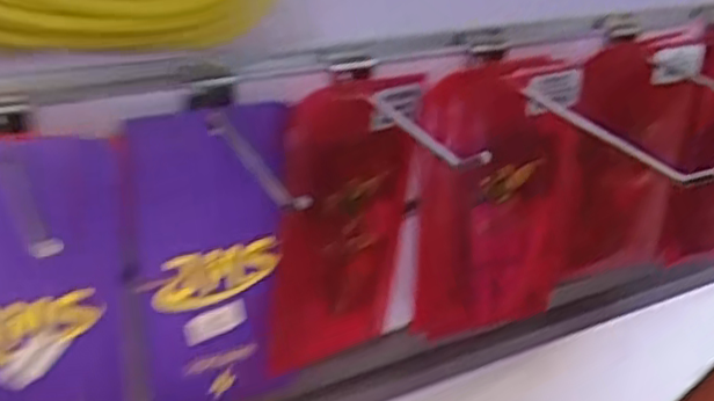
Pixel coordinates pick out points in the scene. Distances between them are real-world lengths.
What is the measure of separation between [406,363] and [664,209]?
20.6cm

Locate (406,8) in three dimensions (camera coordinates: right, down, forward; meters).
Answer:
(0.027, -0.105, 0.415)

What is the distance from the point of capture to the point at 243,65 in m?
0.335

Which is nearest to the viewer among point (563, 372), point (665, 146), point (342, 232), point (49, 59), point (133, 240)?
point (49, 59)

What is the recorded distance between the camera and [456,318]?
454mm

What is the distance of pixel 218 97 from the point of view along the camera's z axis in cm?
35.1

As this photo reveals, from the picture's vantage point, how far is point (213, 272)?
0.372 m

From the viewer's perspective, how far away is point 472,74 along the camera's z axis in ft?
1.309

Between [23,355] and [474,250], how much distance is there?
0.780ft

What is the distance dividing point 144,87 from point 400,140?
0.443 feet

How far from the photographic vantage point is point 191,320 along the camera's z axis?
0.374 m

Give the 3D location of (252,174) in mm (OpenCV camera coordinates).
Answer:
(-48, -12, 349)

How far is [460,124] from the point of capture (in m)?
0.402

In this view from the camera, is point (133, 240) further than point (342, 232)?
No

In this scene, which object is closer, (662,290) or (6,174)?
(6,174)

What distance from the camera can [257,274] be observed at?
0.387 m

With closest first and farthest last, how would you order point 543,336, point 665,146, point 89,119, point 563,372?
point 89,119
point 665,146
point 543,336
point 563,372

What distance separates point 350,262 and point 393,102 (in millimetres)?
89

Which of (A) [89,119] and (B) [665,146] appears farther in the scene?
(B) [665,146]

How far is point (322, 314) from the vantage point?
1.348 feet

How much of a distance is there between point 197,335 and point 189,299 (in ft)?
0.064

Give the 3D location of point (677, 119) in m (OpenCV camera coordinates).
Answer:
(0.204, -0.051, 0.479)

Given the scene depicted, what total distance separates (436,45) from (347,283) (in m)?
0.136
